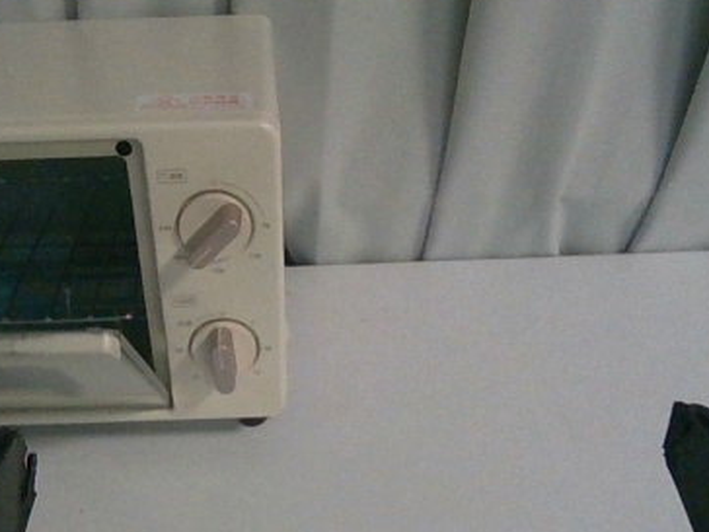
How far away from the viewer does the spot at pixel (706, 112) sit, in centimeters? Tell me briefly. Along the camera's viewing axis, the spot at pixel (706, 112) is 58.3 centimeters out.
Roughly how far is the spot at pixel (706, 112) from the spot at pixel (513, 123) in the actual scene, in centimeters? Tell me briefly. distance from the spot at pixel (706, 112) to the spot at pixel (513, 123) is roughly 13.6 centimeters
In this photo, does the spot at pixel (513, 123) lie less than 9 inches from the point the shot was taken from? No.
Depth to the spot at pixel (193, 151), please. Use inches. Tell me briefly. The distance between the lens and the spot at pixel (193, 151) is 13.6 inches.
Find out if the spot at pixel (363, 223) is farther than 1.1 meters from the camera No.
